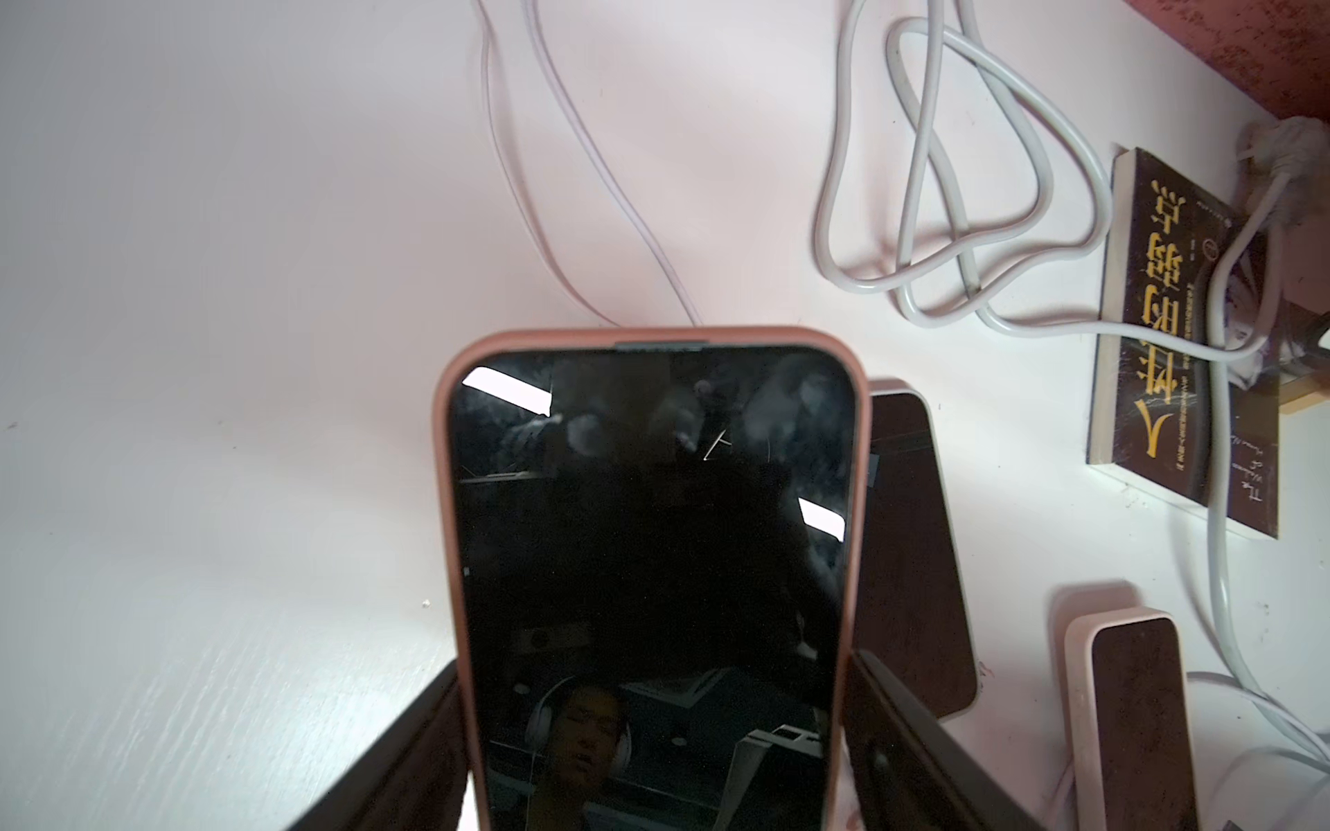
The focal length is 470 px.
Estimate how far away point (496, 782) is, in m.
0.08
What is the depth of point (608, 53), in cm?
23.7
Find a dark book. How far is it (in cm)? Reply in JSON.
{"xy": [1175, 226], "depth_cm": 31.0}
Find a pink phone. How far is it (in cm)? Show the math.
Position in the image: (653, 462)
Opposite edges: (450, 579), (856, 579)
Span in the image = 856 - 450 = 406 px
Real span: about 7.0 cm
Depth = focal length * real span / span in the image = 470 * 7.0 / 406 = 8.1 cm
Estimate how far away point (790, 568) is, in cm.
8.1
